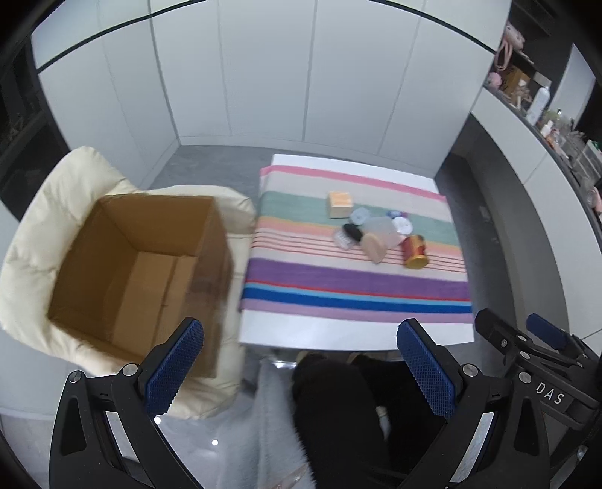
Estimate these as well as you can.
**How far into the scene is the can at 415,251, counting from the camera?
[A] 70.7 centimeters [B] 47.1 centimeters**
[B]

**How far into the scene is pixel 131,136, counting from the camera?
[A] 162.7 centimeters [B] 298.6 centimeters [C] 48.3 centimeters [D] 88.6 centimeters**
[D]

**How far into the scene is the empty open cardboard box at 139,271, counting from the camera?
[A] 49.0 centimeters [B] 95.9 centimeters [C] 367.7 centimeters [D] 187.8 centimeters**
[A]

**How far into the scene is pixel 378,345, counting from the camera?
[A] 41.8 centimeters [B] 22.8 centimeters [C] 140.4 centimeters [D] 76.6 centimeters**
[A]

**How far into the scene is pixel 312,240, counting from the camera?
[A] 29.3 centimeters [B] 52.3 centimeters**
[B]

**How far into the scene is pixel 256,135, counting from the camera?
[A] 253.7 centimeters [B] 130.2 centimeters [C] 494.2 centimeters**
[B]

